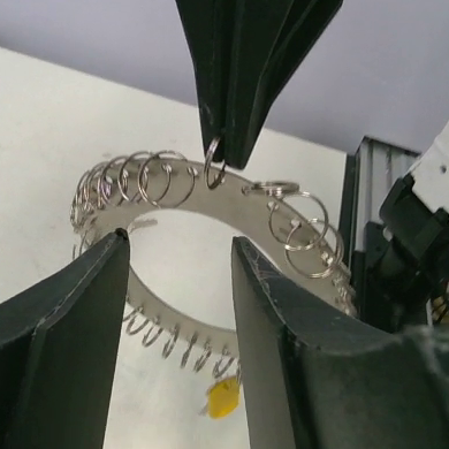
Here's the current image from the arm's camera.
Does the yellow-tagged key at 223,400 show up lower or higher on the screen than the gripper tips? lower
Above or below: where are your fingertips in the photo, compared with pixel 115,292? above
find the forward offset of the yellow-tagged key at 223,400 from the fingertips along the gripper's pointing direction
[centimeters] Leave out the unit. 2.4
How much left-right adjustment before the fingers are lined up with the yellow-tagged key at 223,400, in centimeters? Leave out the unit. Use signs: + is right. 3.1
